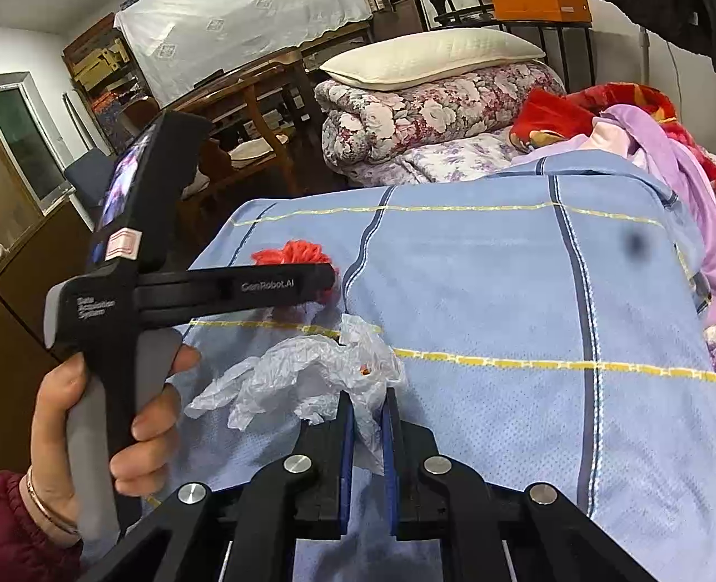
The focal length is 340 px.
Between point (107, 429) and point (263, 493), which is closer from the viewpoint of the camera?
point (263, 493)

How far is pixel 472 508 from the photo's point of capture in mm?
59

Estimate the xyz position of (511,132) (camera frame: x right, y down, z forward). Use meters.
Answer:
(0.368, -0.393, 0.713)

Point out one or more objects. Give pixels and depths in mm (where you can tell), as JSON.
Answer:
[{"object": "red yarn", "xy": [293, 253], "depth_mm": 246}, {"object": "crumpled clear plastic bag", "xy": [300, 374]}, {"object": "cloth", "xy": [504, 291], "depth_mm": 200}]

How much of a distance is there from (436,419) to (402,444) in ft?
0.251

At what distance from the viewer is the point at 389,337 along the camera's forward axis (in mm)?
204

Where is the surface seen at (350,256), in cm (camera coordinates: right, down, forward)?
(-0.6, -2.8, 27.8)

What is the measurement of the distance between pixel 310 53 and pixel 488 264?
3.043 m

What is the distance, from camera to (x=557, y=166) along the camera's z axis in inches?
11.74

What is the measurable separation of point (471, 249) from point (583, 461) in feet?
0.541

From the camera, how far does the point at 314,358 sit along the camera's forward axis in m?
0.140

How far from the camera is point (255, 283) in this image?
5.90 inches

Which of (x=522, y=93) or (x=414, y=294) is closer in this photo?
(x=414, y=294)

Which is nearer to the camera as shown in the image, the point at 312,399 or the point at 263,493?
the point at 263,493

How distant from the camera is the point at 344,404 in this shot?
4.34 inches

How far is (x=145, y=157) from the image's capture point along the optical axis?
12.1 cm

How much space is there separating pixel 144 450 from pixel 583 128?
0.930 meters

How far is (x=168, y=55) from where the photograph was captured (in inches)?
78.45
